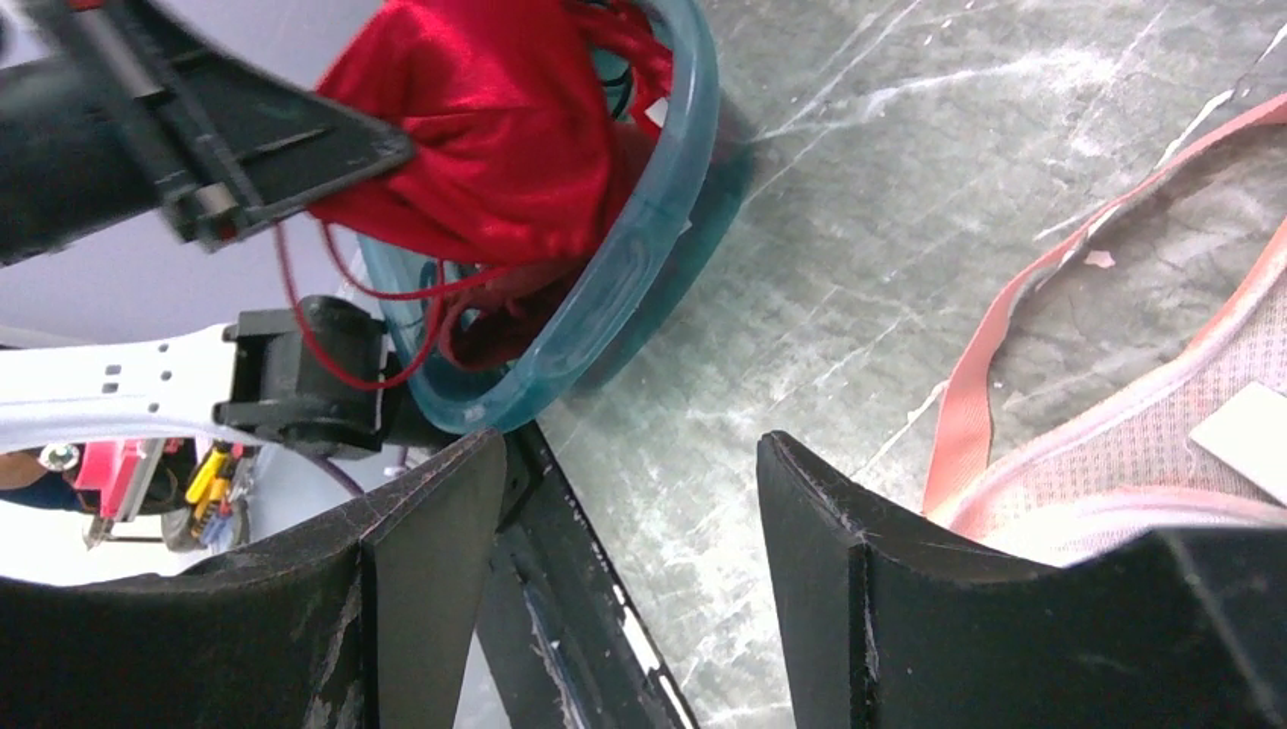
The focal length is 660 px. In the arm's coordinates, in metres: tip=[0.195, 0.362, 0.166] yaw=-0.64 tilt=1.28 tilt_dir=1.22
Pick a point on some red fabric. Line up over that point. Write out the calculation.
Red fabric: at (466, 69)
Where the gripper would land: (915, 493)
Error right in the picture: about -0.115 m
Error up in the picture: about 0.178 m
Picture right, in the arm's axes = (cos(yaw), sin(yaw)) = (cos(-0.64), sin(-0.64)) = (0.802, -0.597)
Picture up, in the arm's axes = (-sin(yaw), cos(yaw)) = (0.597, 0.802)
Move = error right * picture right + error up * picture up = -0.115 * (0.802, -0.597) + 0.178 * (0.597, 0.802) = (0.014, 0.211) m
New position = tip + move = (0.195, 0.362) + (0.014, 0.211) = (0.209, 0.573) m
Distance to move = sqrt(0.014^2 + 0.211^2) = 0.211 m
Lined up to begin with (within 0.02 m)? 0.211 >= 0.02, so no
